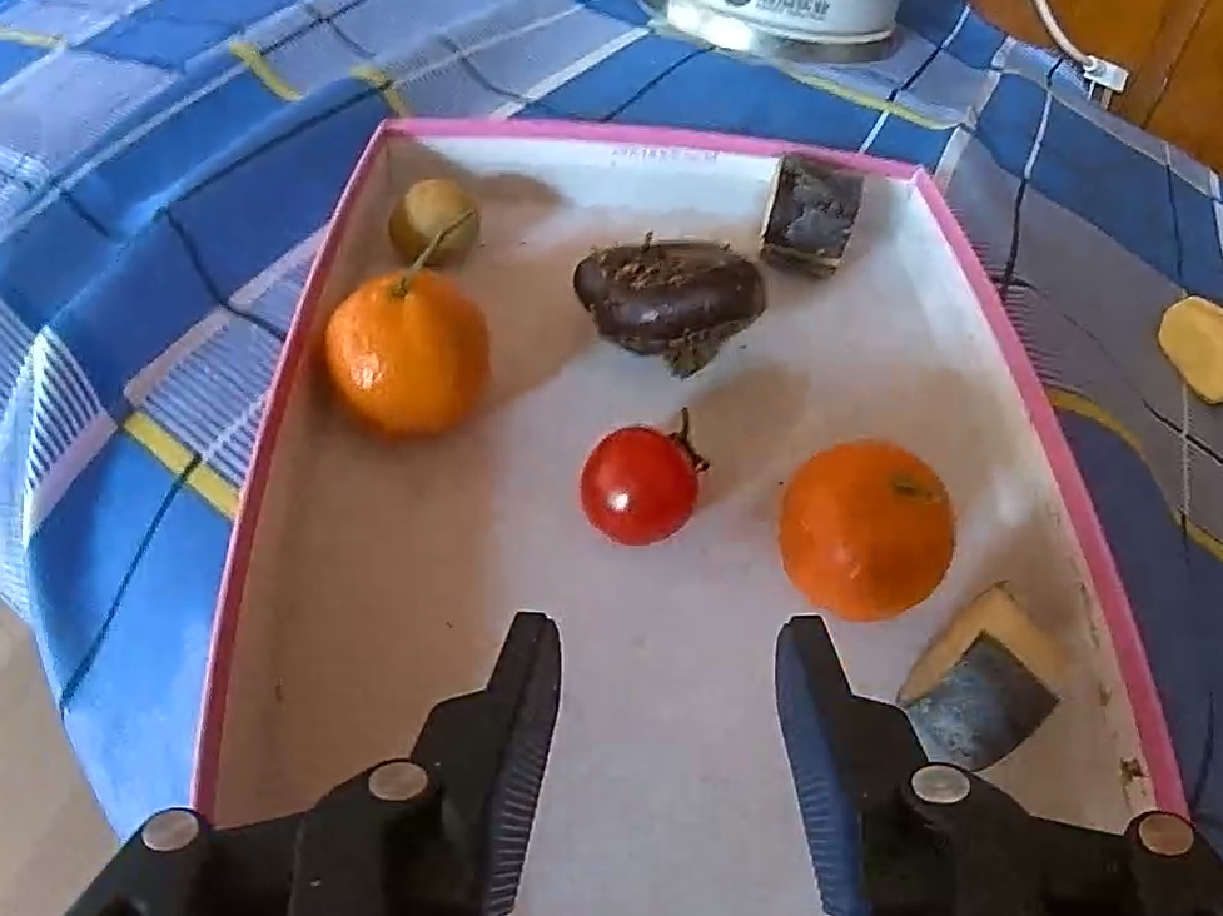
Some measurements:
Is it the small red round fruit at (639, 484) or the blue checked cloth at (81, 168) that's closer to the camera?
The small red round fruit, by the look of it.
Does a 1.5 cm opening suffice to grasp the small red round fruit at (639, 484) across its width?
No.
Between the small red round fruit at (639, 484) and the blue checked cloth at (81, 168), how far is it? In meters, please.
Looks like 0.253 m.
